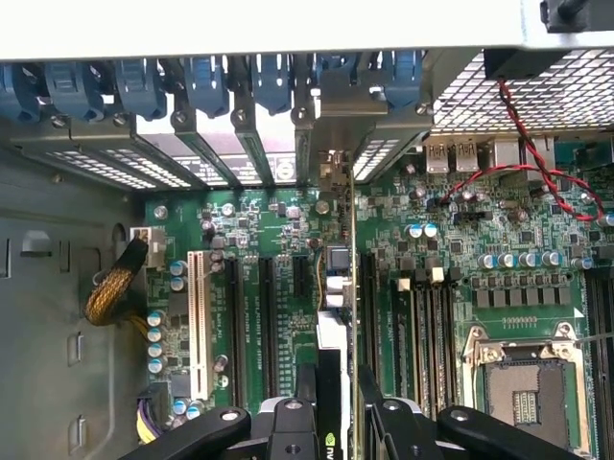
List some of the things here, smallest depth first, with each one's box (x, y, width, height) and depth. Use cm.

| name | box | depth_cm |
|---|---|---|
| blue plastic latch | [45, 62, 59, 60] | 11.2 |
| blue plastic latch | [115, 58, 52, 63] | 11.2 |
| blue plastic latch | [183, 56, 46, 63] | 11.3 |
| blue plastic latch | [251, 54, 41, 62] | 11.6 |
| blue plastic latch | [383, 51, 39, 57] | 11.7 |
| blue plastic latch | [316, 54, 43, 26] | 11.8 |
| white PCI slot | [187, 251, 27, 150] | 22.0 |
| black PCIe slot | [293, 256, 18, 42] | 23.0 |
| black PCIe slot | [360, 253, 20, 129] | 23.1 |
| black PCIe slot | [224, 259, 22, 148] | 23.2 |
| green motherboard | [146, 161, 468, 297] | 23.2 |
| black PCIe slot | [410, 289, 16, 119] | 23.2 |
| black PCIe slot | [258, 257, 21, 142] | 23.2 |
| black PCIe slot | [440, 287, 18, 119] | 23.3 |

